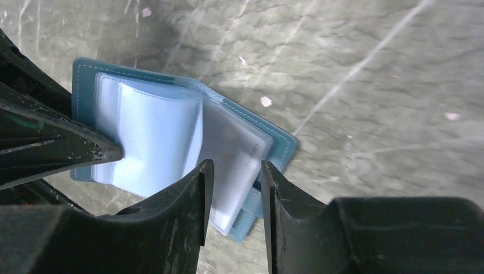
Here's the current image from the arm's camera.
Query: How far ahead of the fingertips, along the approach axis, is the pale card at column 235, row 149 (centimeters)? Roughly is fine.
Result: 2 centimeters more.
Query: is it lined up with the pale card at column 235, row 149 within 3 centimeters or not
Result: yes
